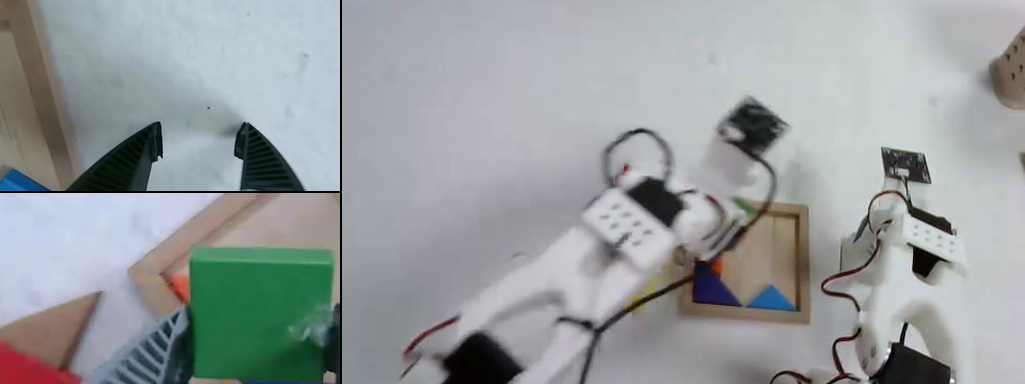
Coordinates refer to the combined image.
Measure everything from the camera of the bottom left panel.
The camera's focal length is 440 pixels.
From the camera, how far is the wood-coloured triangle seen at (52, 327)? -> about 7.2 inches
In the real world, how wide is the green square seen at (261, 312)? -> about 1.5 inches
Find the distance between the green square seen at (261, 312) and the camera. -> about 4.7 inches
